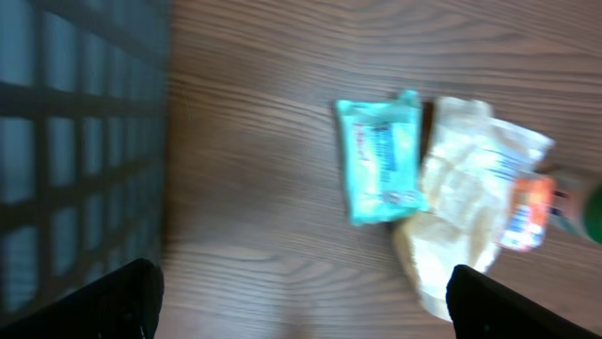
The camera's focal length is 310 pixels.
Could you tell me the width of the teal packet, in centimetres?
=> 7.0 centimeters
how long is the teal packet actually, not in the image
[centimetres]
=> It comes to about 11.7 centimeters.
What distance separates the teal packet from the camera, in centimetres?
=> 28.7 centimeters.
